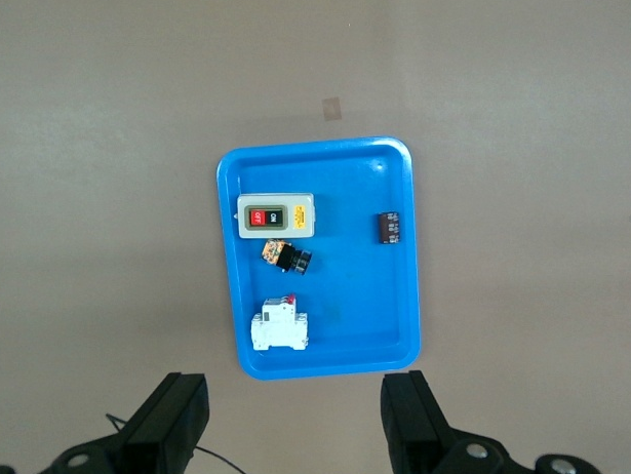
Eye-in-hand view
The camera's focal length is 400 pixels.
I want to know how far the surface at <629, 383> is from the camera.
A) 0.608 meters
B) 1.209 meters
A
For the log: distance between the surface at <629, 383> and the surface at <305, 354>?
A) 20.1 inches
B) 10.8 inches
A
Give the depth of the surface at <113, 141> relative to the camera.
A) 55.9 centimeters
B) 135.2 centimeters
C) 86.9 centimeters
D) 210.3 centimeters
A
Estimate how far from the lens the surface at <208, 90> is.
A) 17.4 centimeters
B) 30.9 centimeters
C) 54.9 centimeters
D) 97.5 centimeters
C
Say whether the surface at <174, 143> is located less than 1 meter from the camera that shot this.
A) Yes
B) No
A
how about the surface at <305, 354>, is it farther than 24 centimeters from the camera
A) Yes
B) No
A
